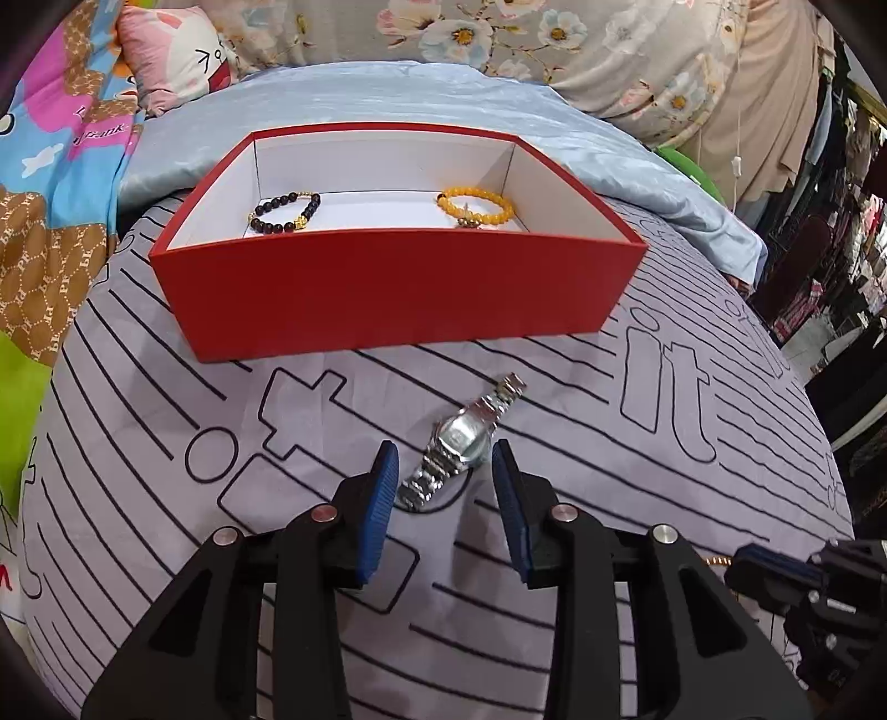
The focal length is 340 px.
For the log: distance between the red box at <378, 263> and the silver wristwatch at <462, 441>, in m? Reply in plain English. ~0.074 m
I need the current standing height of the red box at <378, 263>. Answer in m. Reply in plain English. It's 0.064 m tall.
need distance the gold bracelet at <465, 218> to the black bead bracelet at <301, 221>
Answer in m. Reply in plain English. About 0.123 m.
